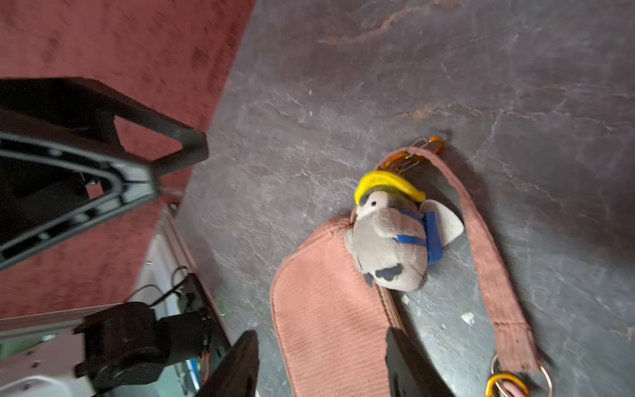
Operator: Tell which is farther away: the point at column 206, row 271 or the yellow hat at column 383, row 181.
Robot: The point at column 206, row 271.
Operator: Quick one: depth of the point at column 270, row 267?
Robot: 335 mm.
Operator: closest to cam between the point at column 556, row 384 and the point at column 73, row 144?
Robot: The point at column 73, row 144.
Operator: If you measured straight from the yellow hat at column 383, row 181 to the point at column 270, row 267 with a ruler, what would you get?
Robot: 204 mm.
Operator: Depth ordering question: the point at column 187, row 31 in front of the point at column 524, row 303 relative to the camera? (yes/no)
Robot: No.
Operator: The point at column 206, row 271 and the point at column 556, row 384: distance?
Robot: 445 mm.
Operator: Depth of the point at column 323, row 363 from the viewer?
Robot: 240 mm.
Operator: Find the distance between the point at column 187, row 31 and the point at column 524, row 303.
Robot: 601 mm.
